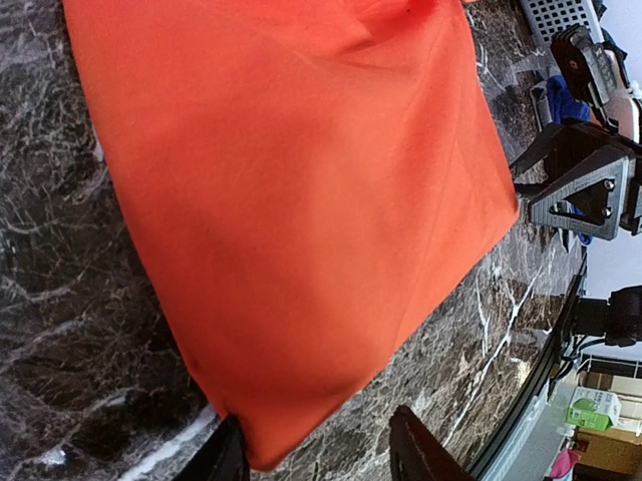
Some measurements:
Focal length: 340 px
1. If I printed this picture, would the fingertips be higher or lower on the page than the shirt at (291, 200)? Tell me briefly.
The fingertips are lower in the picture.
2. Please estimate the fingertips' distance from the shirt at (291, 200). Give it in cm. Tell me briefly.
Looks like 6.5 centimeters.
